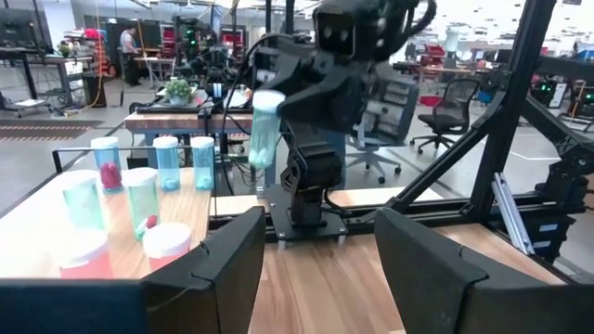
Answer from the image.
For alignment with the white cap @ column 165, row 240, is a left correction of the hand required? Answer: Yes.
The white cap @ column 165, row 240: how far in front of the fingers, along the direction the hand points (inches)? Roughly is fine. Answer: 2
